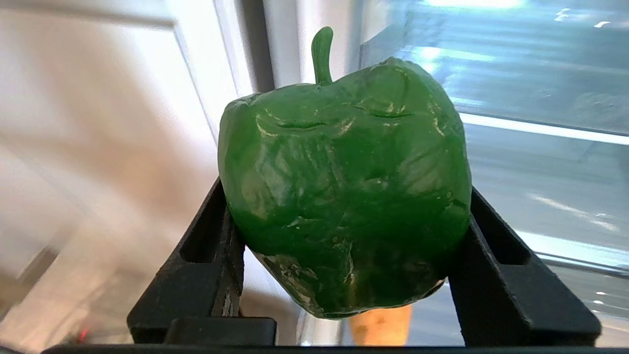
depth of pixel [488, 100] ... 14 inches
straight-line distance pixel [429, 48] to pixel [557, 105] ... 7 inches
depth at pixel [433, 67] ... 14 inches
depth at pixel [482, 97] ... 14 inches
